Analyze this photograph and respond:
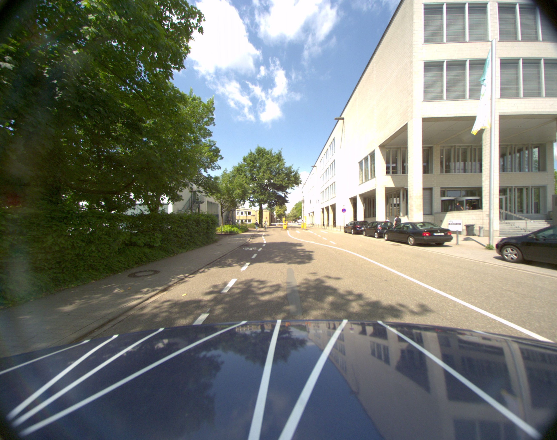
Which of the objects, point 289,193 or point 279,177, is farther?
point 289,193

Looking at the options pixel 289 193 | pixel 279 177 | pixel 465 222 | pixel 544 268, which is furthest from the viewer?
pixel 289 193

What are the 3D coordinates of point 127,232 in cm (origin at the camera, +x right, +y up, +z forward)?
(-520, -35, 669)

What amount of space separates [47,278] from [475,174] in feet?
97.3

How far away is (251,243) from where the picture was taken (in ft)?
49.2

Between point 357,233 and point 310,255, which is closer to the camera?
point 310,255

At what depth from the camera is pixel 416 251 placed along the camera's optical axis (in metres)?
10.4

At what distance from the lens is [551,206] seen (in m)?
9.47

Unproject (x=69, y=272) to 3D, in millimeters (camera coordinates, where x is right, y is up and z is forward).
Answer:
(-5047, -1211, 4699)

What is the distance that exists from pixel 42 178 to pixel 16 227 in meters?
3.05

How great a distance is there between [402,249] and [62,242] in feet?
45.7

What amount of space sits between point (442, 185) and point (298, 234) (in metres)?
15.4

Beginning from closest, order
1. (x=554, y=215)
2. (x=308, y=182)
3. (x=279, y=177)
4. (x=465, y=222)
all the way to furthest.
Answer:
(x=554, y=215), (x=465, y=222), (x=279, y=177), (x=308, y=182)

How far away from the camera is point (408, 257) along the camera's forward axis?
8731 millimetres

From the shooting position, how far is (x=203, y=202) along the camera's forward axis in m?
27.1

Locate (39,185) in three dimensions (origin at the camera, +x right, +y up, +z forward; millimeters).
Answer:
(-7080, 1080, 5776)

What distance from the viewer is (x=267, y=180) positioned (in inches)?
1616

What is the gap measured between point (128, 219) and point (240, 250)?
5.84 metres

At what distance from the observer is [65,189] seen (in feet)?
21.3

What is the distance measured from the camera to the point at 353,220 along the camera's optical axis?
95.6 feet

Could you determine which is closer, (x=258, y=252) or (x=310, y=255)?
(x=310, y=255)

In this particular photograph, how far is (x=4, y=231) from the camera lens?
143 inches

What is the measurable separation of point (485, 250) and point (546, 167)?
2016 cm
